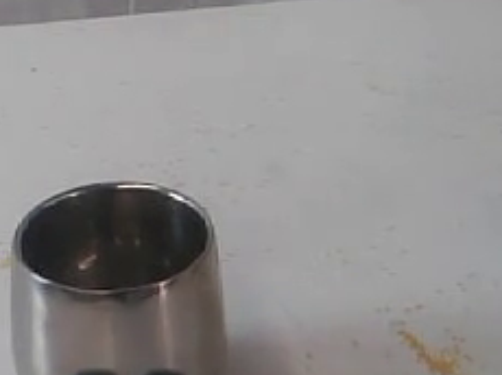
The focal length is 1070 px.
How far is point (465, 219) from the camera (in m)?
0.485
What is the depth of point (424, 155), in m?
0.535
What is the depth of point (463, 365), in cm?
39.9
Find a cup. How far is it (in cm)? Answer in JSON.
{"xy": [114, 260], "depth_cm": 38.6}
